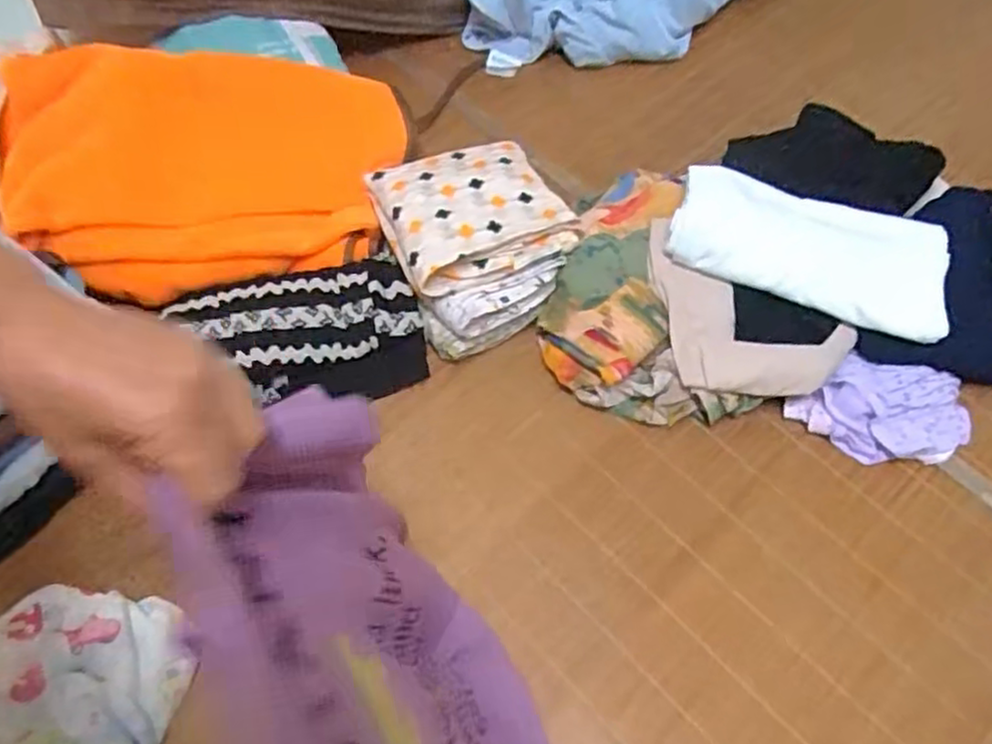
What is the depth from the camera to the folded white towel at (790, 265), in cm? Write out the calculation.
Opposite edges: (672, 215), (944, 290)
Physical size parallel to the image plane: about 30.5 cm
Size in pixels = sqrt((944 - 672)^2 + (290 - 215)^2) = 282 px
Focal length: about 690 px
Depth = focal length * physical size / size in pixels = 690 * 30.5 / 282 = 74.6 cm
